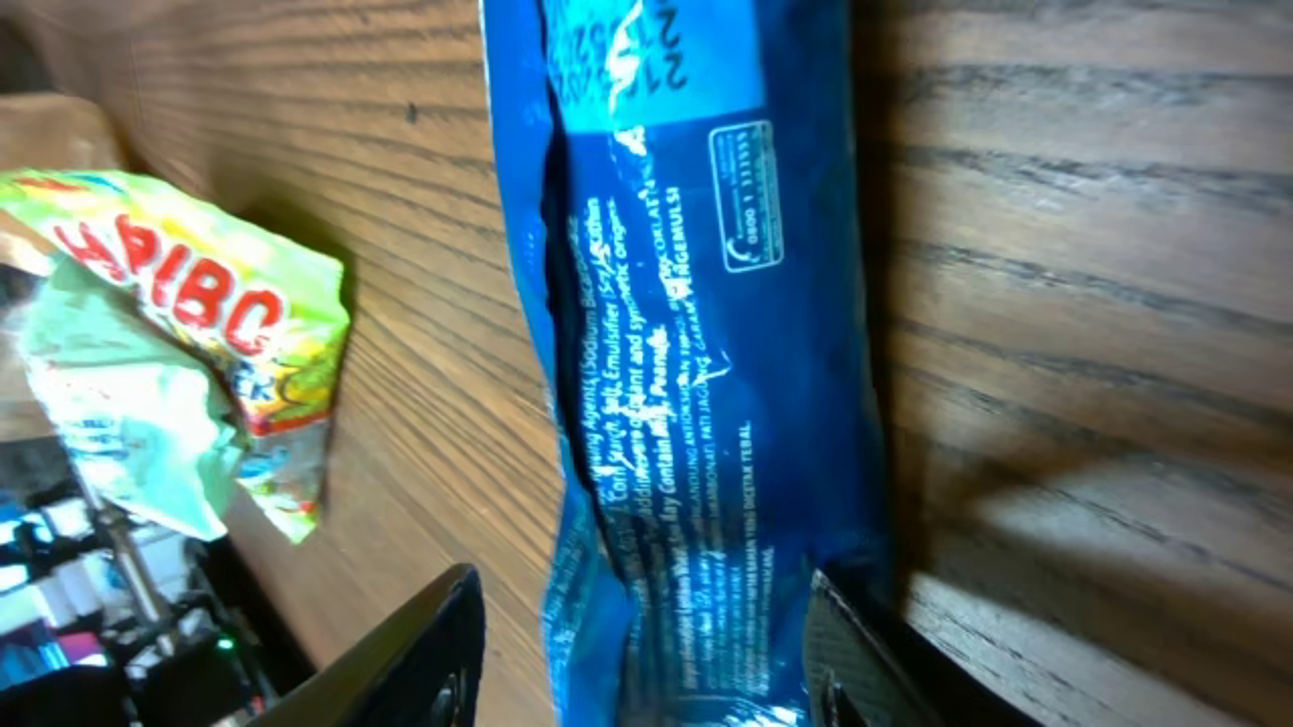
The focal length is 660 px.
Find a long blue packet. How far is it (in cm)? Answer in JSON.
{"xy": [671, 114], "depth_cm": 6.7}
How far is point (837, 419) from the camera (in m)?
0.083
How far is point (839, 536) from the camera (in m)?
0.087
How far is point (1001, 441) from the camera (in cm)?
8.4
